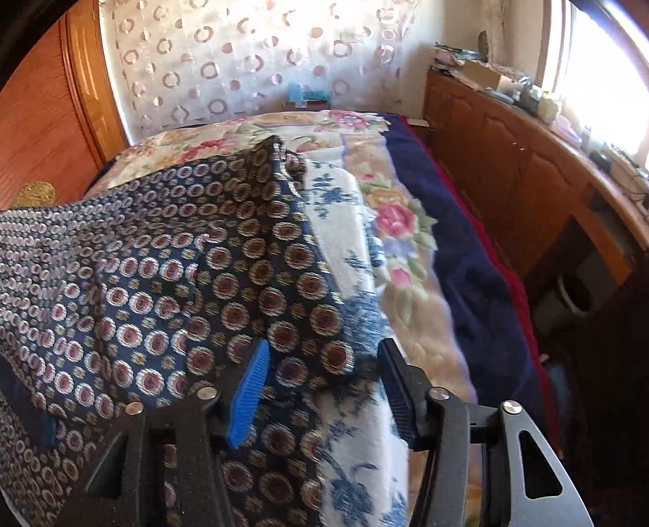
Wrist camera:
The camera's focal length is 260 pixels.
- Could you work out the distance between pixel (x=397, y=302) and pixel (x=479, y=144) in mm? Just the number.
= 1172
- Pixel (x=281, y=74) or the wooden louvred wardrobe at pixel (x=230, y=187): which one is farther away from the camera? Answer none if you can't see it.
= none
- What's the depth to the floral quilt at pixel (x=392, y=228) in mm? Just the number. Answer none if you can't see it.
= 674
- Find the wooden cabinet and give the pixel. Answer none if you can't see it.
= (x=526, y=169)
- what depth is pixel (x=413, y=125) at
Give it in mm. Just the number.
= 1713
